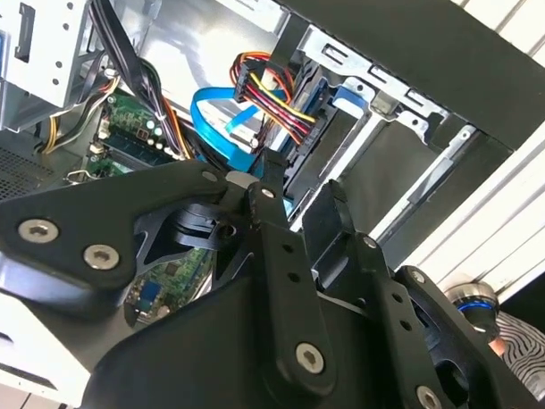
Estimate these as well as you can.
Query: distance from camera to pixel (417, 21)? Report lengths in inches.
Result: Approx. 6 in.
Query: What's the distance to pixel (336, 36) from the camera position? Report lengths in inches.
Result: Approx. 6 in.
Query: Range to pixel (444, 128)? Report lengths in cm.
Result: Approx. 18 cm.
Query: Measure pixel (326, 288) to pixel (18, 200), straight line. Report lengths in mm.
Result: Approx. 95 mm.
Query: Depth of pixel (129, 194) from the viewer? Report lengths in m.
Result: Approx. 0.09 m.
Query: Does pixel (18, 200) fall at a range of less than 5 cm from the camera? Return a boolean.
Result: False
